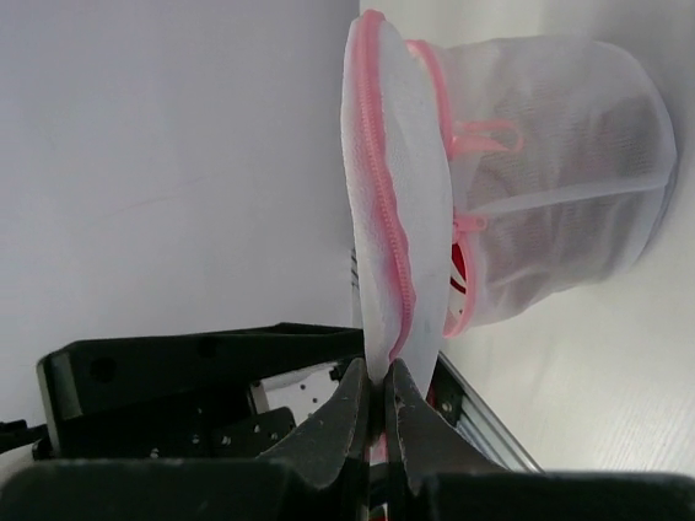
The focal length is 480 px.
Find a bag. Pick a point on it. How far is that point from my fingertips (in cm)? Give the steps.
Where the fingertips would meet: pixel (380, 364), depth ≈ 14.9 cm
Bag: pixel (555, 125), depth ≈ 26.0 cm
Ahead = object depth - fingertip depth = 26.0 - 14.9 = 11.1 cm
Right of the fingertips ≈ 9.2 cm
Down from the fingertips ≈ -11.4 cm
Total distance = √(ahead² + right² + down²) = √(11.1² + 9.2² + (-11.4)²) = 18.4 cm
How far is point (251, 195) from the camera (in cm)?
78.3
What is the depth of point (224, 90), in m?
0.689
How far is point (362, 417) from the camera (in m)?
0.096
